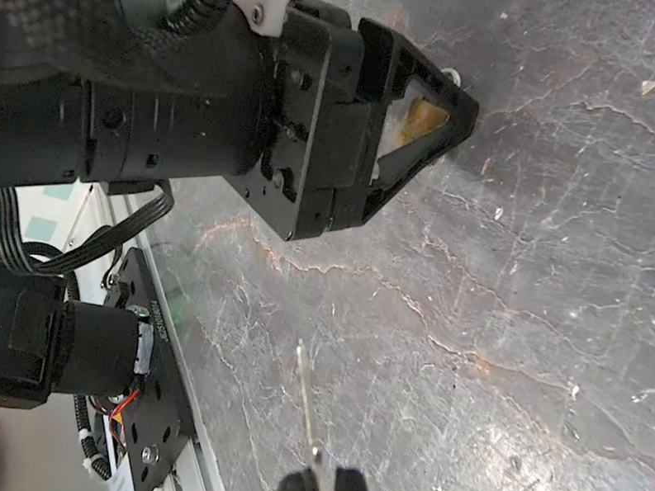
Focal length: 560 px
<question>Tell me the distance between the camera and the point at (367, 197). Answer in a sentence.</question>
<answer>The distance from the camera to the point at (367, 197) is 21 cm.</answer>
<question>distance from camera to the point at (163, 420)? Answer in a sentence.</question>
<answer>The point at (163, 420) appears at a camera distance of 39 cm.</answer>
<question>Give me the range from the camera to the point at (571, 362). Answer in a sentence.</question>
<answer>The point at (571, 362) sits 19 cm from the camera.</answer>
